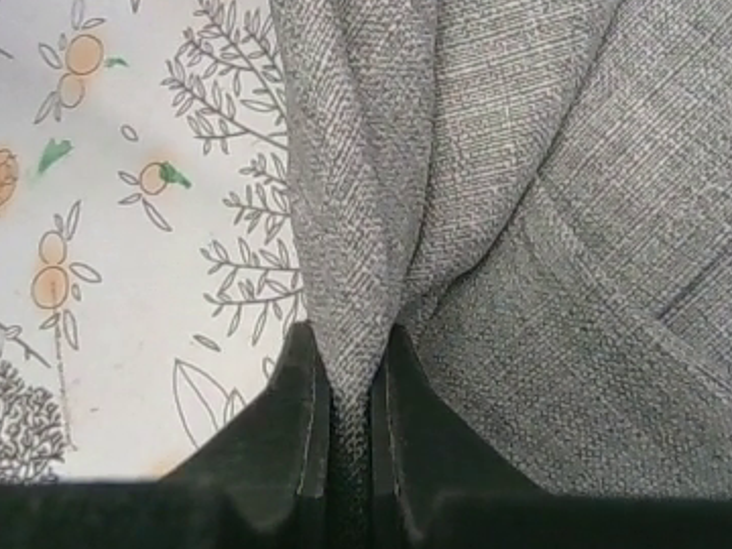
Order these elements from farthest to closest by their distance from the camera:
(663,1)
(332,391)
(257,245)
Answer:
(257,245) > (663,1) > (332,391)

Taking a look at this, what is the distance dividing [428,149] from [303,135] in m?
0.021

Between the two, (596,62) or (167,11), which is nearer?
(596,62)

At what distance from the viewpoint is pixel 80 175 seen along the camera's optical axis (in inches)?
7.97

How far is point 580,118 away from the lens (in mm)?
138

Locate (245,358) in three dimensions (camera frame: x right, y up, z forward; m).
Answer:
(-0.026, -0.018, 0.176)

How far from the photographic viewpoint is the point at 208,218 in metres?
0.183

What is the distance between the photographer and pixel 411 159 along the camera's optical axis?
13.3 cm

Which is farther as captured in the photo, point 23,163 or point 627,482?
point 23,163

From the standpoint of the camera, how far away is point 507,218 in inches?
5.55

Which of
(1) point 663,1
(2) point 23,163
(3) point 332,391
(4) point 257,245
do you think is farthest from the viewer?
(2) point 23,163

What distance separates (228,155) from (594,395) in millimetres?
96

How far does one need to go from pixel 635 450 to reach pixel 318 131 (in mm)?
75

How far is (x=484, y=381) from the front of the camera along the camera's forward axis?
0.477ft

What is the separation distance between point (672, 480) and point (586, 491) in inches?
0.58

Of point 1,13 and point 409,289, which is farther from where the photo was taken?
point 1,13

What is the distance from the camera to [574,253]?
13.6 centimetres

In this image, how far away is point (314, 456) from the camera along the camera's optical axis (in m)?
0.088

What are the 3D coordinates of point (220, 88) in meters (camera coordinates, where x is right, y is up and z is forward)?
(-0.034, 0.043, 0.184)

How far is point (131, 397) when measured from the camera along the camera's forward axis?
189 millimetres

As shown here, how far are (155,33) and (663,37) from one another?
121 mm

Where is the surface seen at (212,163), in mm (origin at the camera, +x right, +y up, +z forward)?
(-35, 26, 183)
